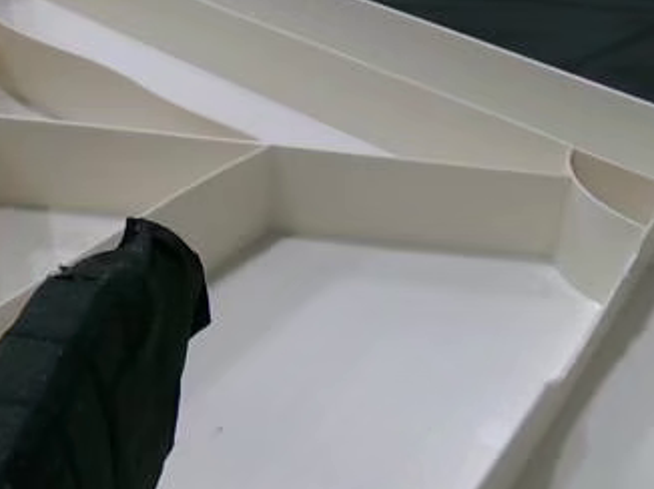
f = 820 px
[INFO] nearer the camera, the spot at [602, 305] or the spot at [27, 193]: The spot at [602, 305].
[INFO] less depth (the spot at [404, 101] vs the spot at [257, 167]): The spot at [257, 167].
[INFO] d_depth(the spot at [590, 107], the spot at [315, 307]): 49 mm.
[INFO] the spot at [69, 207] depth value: 262 mm.
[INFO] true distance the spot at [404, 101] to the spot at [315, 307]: 97 mm.
